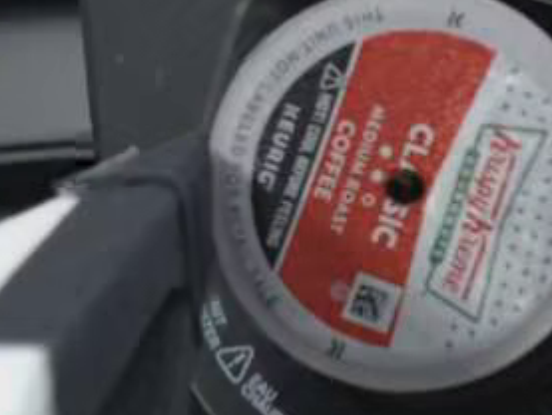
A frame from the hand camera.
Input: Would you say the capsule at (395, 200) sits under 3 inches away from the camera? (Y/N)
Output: N
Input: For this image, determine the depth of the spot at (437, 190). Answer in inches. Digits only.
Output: 5
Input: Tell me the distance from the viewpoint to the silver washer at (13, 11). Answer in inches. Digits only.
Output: no silver washer in this image
